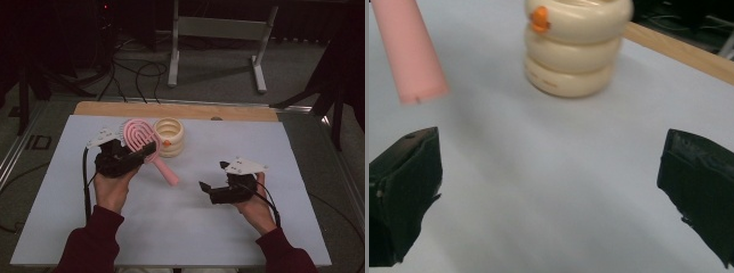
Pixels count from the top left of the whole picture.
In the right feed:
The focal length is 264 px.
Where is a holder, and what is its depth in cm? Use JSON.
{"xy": [577, 34], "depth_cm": 22.9}
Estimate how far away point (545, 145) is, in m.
0.245
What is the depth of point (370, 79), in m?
0.311
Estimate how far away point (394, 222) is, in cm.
6.4
